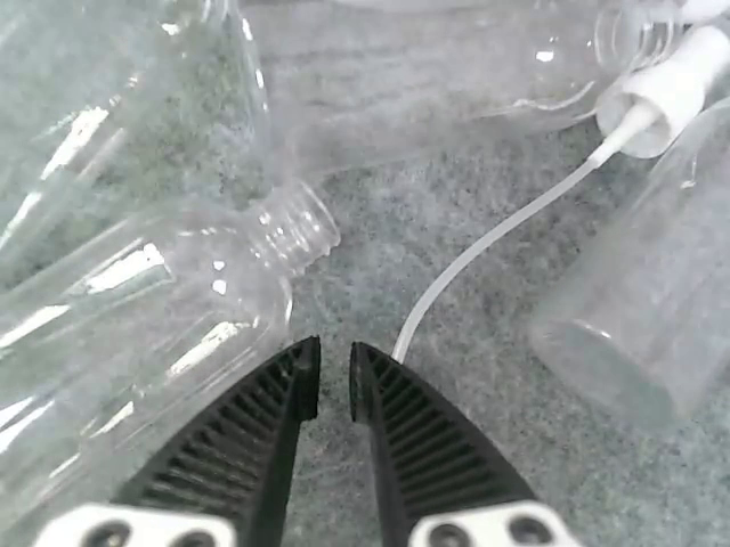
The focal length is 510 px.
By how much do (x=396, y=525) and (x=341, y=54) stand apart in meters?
0.120

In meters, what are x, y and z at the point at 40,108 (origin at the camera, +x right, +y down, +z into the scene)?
(-0.084, -0.041, 0.129)

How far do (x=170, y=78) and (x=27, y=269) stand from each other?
2.36 inches

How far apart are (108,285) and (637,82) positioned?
150 millimetres

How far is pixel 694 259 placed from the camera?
0.161m

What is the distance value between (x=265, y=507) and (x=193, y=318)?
0.062 m

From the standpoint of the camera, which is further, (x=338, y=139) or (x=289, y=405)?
(x=338, y=139)

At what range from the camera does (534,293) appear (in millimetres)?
150

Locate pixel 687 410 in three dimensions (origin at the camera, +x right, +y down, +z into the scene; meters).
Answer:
(0.096, 0.042, 0.158)

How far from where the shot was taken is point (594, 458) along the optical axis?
15.2 centimetres

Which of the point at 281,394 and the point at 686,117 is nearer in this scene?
the point at 281,394

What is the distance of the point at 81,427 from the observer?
0.126 metres

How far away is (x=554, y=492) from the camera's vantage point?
149 millimetres

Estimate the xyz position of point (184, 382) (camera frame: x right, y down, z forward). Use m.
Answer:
(-0.049, 0.027, 0.131)

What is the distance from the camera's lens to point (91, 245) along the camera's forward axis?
0.129m

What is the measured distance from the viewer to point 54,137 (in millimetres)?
129

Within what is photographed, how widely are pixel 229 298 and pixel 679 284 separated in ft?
0.441

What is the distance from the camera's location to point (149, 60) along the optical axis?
134 mm

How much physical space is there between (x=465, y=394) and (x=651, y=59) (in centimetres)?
11.9

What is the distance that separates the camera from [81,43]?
131 mm
